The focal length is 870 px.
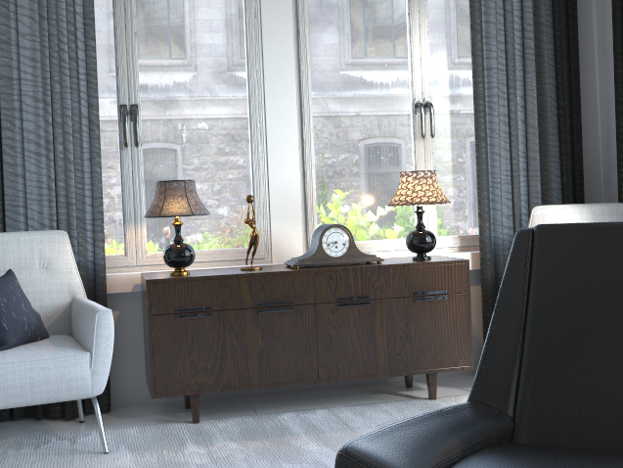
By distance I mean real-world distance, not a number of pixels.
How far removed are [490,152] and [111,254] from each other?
187 cm

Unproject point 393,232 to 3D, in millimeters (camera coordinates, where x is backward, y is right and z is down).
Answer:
(-4266, 401, -8)

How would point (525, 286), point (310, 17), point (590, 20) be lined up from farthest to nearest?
1. point (590, 20)
2. point (310, 17)
3. point (525, 286)

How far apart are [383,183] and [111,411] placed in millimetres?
1671

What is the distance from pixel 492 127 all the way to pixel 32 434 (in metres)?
2.51

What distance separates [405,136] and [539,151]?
660 mm

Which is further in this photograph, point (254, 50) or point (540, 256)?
point (254, 50)

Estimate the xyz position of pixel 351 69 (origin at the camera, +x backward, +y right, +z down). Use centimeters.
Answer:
(-419, 19, -80)

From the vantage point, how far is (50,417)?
3716 millimetres

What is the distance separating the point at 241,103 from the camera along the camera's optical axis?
4.06m

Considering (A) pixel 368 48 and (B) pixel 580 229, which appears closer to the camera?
(B) pixel 580 229

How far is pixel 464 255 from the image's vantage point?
4259 mm

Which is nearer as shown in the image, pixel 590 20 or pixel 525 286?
pixel 525 286

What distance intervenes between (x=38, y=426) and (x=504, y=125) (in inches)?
100

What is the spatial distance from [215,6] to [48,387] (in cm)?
193

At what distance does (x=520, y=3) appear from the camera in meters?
4.26

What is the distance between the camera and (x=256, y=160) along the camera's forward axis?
13.3 ft

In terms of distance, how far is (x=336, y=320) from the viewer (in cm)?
367

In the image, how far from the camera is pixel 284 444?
3.22 metres

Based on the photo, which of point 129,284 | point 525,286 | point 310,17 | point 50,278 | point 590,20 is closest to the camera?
point 525,286

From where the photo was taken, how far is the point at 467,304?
382cm

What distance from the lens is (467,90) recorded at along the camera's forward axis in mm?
4339

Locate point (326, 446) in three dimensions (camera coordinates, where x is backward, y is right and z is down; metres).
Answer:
(-3.17, 0.05, 0.77)
